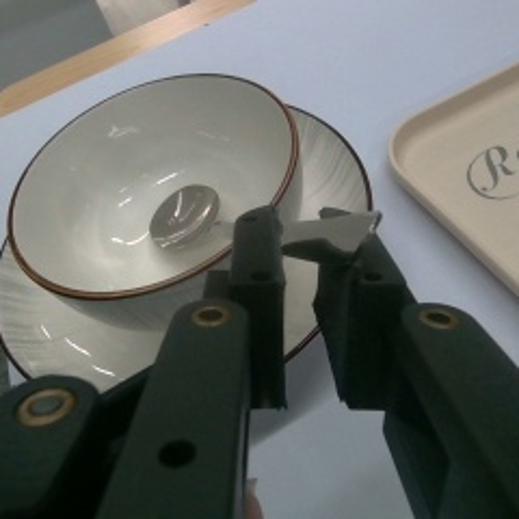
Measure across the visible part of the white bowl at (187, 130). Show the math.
Real span ≈ 11.3 cm
Edges: (16, 254), (291, 117)
Span in the image = sqrt((291 - 16)^2 + (254 - 117)^2) = 307 px
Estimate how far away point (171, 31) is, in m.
0.442
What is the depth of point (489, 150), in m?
0.242
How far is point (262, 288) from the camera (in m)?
0.082
